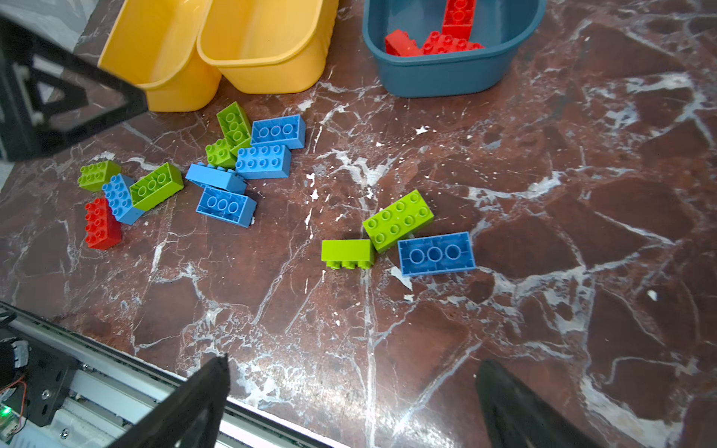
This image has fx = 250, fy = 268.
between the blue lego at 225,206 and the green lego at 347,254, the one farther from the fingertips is the blue lego.
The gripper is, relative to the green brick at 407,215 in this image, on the left.
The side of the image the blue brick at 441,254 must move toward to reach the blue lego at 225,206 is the left.
